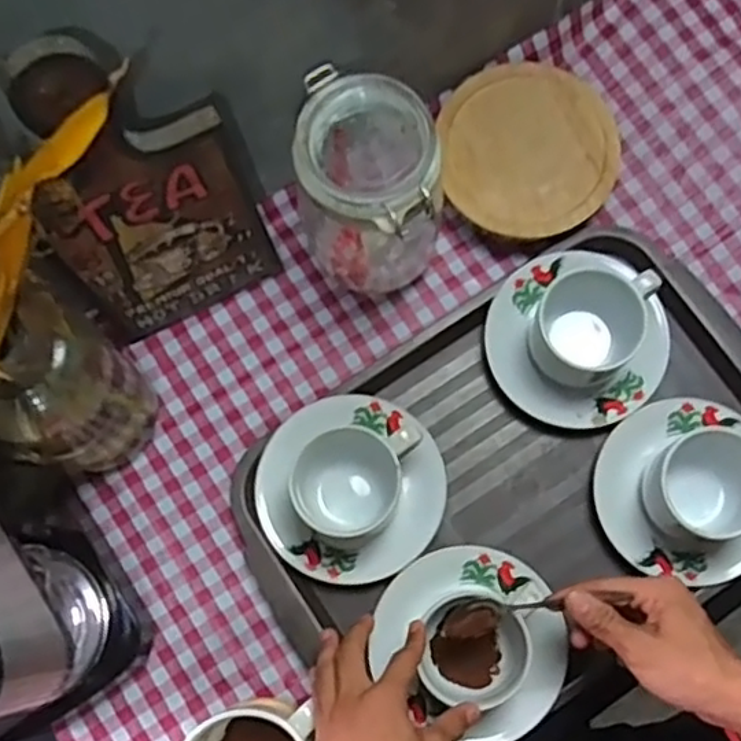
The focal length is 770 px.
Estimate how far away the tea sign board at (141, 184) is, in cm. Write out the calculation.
Opposite edges: (60, 31), (182, 320)
Physical span ≈ 21.1 cm
Span in pixels = √((182 - 60)² + (320 - 31)²) = 314 px
Depth = focal length × physical span / span in pixels = 770 × 21.1 / 314 = 51.7 cm
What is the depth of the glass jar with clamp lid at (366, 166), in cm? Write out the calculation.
Opposite edges: (361, 74), (375, 299)
Physical span ≈ 16.9 cm
Span in pixels = √((375 - 361)² + (299 - 74)²) = 225 px
Depth = focal length × physical span / span in pixels = 770 × 16.9 / 225 = 57.8 cm
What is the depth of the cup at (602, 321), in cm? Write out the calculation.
Opposite edges: (529, 328), (647, 328)
Physical span ≈ 9.3 cm
Span in pixels = 647 - 529 = 118 px
Depth = focal length × physical span / span in pixels = 770 × 9.3 / 118 = 60.7 cm
